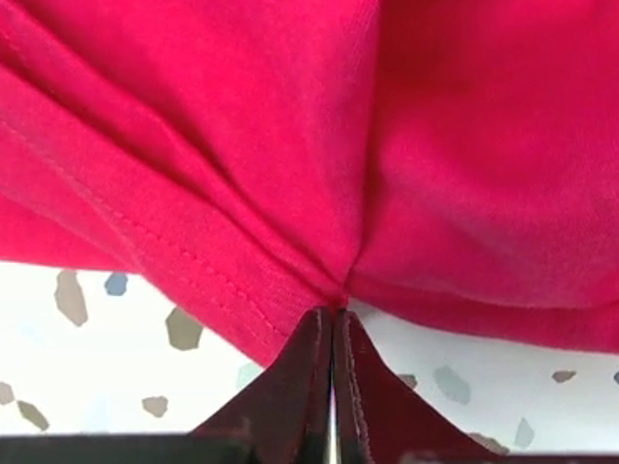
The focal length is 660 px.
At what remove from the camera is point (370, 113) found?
0.128 meters

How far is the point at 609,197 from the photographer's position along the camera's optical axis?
0.102 meters

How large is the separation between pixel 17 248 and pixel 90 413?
0.058 metres

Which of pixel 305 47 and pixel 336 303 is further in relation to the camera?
pixel 336 303

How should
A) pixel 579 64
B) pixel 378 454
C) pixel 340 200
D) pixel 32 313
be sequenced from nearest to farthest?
pixel 378 454 → pixel 579 64 → pixel 340 200 → pixel 32 313

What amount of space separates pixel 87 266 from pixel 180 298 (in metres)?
0.043

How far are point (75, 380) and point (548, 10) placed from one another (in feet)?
0.571

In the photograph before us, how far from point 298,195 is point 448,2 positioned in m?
0.050

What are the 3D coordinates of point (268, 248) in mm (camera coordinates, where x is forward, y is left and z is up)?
(150, 9, -4)

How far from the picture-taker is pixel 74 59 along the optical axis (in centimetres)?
15.1

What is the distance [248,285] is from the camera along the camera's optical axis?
0.153 meters

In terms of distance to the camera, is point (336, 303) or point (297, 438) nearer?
point (297, 438)

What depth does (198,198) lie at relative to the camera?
151mm

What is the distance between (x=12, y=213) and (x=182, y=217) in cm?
7.2

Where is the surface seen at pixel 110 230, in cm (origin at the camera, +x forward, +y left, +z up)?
(16.7, 5.0, 0.0)

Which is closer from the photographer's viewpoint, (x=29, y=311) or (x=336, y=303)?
(x=336, y=303)

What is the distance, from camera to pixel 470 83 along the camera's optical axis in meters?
0.127

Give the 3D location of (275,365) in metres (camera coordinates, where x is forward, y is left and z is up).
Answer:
(0.108, 0.006, -0.022)

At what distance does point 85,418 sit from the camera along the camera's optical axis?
8.45 inches

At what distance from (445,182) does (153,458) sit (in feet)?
0.308

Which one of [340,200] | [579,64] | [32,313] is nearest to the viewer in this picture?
[579,64]

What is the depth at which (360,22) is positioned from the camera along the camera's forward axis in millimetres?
108

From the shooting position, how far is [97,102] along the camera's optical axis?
0.501 feet
